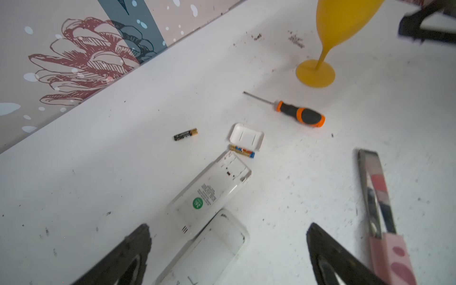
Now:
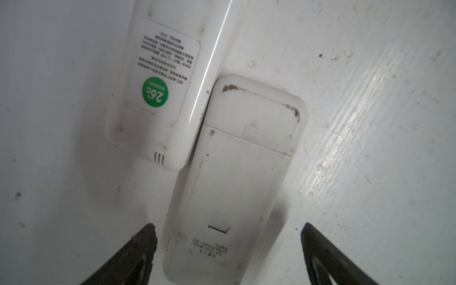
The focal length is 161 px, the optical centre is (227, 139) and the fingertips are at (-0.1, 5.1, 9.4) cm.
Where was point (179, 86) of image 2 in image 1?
[206, 205]
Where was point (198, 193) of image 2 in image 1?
[192, 255]
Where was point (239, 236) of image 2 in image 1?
out of view
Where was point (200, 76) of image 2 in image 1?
[215, 205]
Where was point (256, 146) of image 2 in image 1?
[224, 245]
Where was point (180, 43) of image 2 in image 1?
[214, 191]
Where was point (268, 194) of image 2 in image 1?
[220, 272]
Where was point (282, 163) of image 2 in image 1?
[232, 259]
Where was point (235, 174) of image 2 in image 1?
[211, 254]
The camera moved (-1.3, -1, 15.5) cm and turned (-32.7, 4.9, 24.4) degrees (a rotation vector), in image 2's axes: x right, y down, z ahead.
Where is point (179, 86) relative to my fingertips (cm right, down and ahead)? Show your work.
Same point in image 1: (206, 205)
Lens distortion: small, but non-square pixels can throw off triangulation
Depth by eye ≈ 8.6 cm
Right of the camera ≈ -2.6 cm
Down from the camera ≈ -2.6 cm
From the fingertips = (right, down, depth) - fingertips = (-2.6, -2.6, 8.6) - (-0.1, 5.1, 9.4) = (-2.5, -7.7, -0.8) cm
Is that point where the fingertips would close? no
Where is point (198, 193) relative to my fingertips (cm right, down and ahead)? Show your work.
Same point in image 1: (192, 255)
Lens distortion: small, but non-square pixels can throw off triangulation
Depth by eye ≈ 9.8 cm
Right of the camera ≈ -1.8 cm
Down from the camera ≈ 3.1 cm
From the fingertips = (right, down, depth) - fingertips = (-1.8, 3.1, 9.8) - (-0.1, 5.1, 9.4) = (-1.7, -2.0, 0.4) cm
Is that point where the fingertips would close? maybe
